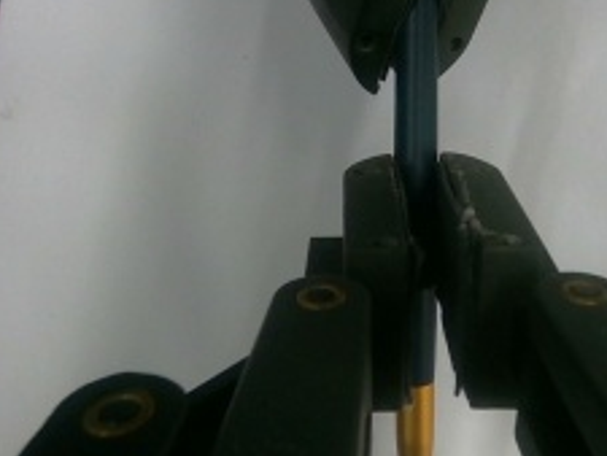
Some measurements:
- How far is the blue pen seen at column 419, row 103 from where the picture was taken?
- 8.9cm or so.
- Distance from camera to the point at column 222, row 149: does it exceed 10cm? Answer yes or no.
- Yes
- depth of the point at column 470, row 290
- The point at column 470, row 290 sits about 7.3cm away.
- Estimate depth: the point at column 311, row 357.
- Looks like 6.1cm.
- What's the camera's distance to the point at column 198, row 365?
- I'd say 16.7cm.
- Tell which is farther away: the point at column 527, row 389 or the point at column 227, row 111.
- I'd go with the point at column 227, row 111.
- how far is the blue pen seen at column 419, row 103 from the point at column 227, row 111 in real life
- Close to 8.3cm.
- Say the depth of the point at column 538, row 292.
- The depth is 6.9cm.
